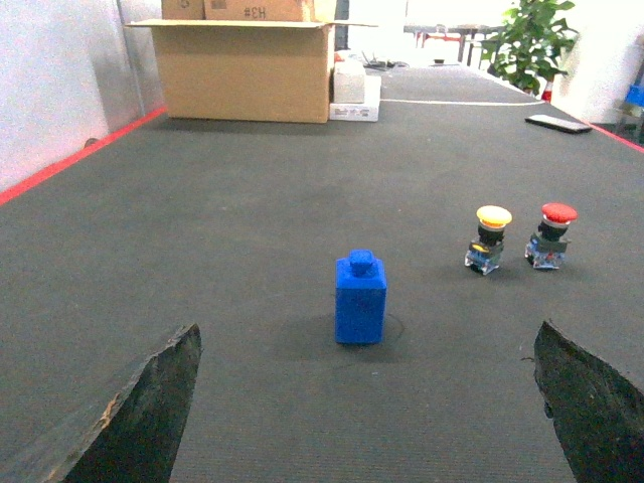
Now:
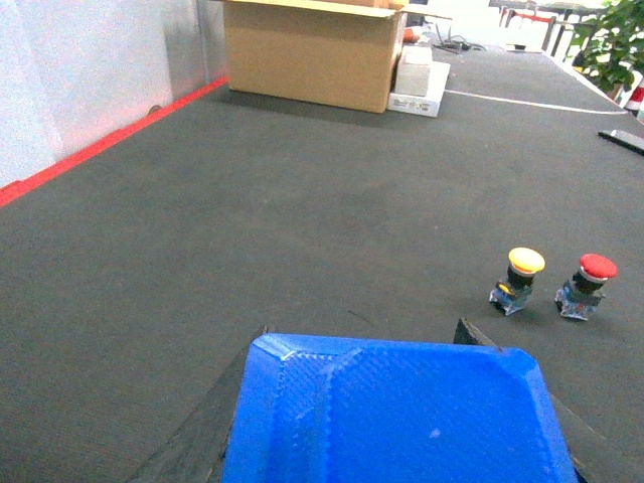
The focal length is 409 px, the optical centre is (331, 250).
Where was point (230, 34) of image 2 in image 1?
[163, 61]
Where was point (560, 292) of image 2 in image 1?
[529, 246]
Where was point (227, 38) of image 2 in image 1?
[160, 65]
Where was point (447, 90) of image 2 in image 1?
[382, 99]
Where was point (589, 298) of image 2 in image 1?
[556, 245]
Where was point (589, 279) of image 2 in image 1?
[553, 225]
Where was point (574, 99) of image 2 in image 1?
[496, 96]
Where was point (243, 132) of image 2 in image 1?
[188, 152]
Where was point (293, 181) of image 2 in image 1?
[249, 188]
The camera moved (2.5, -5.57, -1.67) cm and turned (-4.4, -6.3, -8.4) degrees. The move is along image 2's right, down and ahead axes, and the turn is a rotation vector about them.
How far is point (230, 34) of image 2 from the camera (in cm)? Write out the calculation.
Same point in image 1: (163, 61)
Lens distortion: small
With the camera's turn undone = (163, 61) rotated by (4.4, 6.3, 8.4) degrees = (239, 9)
Disparity in y = 9 − 34 = -25 px
Pixels from centre = 9 − 250 = -241 px
Depth = (focal length × move down − pixels from centre × move ahead) ÷ disparity = (409 × (-5.57) − (-241) × (-1.67)) ÷ (-25) = (-2278.13 − 402.47) ÷ (-25) = -2680.6 ÷ (-25) = 107.2 cm
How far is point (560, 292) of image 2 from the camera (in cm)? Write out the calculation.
Same point in image 1: (529, 246)
Lens distortion: small
With the camera's turn undone = (529, 246) rotated by (4.4, 6.3, 8.4) degrees = (589, 248)
Disparity in y = 248 − 292 = -44 px
Pixels from centre = 248 − 250 = -2 px
Depth = (focal length × move down − pixels from centre × move ahead) ÷ disparity = (409 × (-5.57) − (-2) × (-1.67)) ÷ (-44) = (-2278.13 − 3.34) ÷ (-44) = -2281.47 ÷ (-44) = 51.9 cm
